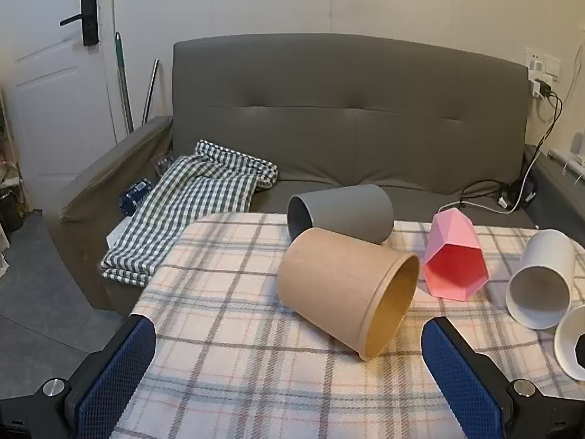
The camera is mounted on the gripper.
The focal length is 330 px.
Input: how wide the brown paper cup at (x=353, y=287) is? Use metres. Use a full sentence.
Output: To fit around the brown paper cup at (x=353, y=287), the fingers should spread 0.071 m.
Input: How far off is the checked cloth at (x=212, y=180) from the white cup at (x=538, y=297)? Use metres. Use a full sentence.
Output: A straight line from the white cup at (x=538, y=297) to the checked cloth at (x=212, y=180) would be 0.760 m long.
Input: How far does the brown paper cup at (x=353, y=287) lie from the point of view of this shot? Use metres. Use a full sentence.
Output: The distance between the lens and the brown paper cup at (x=353, y=287) is 0.208 m.
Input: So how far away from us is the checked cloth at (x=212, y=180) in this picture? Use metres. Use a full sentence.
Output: Relative to the camera, the checked cloth at (x=212, y=180) sits at a depth of 0.835 m.
